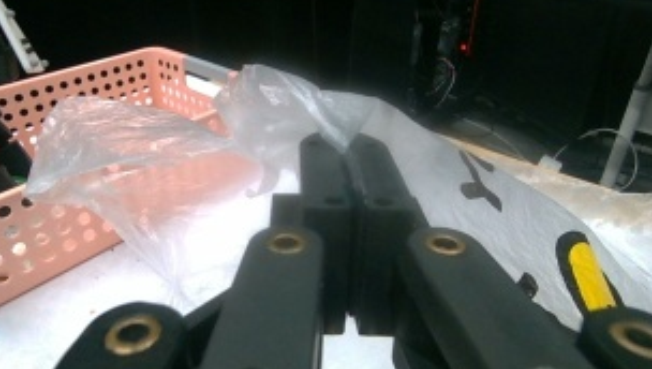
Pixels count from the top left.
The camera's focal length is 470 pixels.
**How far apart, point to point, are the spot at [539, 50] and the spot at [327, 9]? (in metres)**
0.8 m

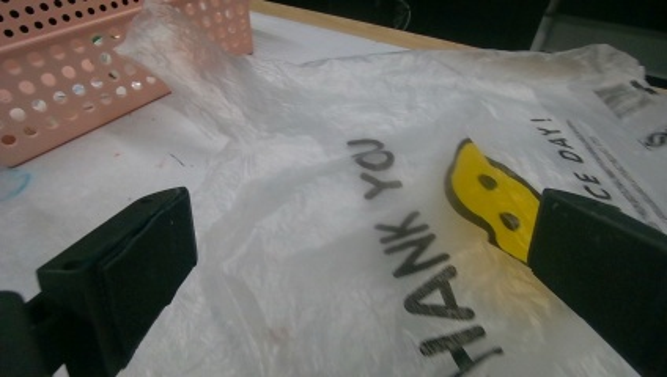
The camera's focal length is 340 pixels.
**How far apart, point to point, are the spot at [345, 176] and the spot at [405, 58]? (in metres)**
0.2 m

